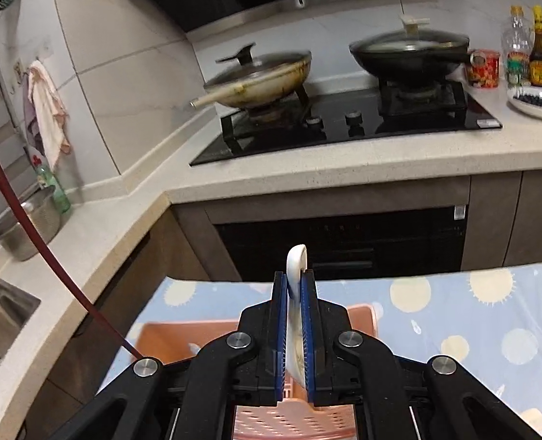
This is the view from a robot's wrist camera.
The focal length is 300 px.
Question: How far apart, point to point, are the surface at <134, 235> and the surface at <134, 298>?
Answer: 13.8cm

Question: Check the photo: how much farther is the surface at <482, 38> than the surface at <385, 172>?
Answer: 17.9cm

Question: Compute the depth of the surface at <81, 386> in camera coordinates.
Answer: 42.4cm

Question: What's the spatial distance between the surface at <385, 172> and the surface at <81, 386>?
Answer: 70.9cm

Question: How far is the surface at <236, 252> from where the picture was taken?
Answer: 78.6cm

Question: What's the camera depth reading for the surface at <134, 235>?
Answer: 59.7cm

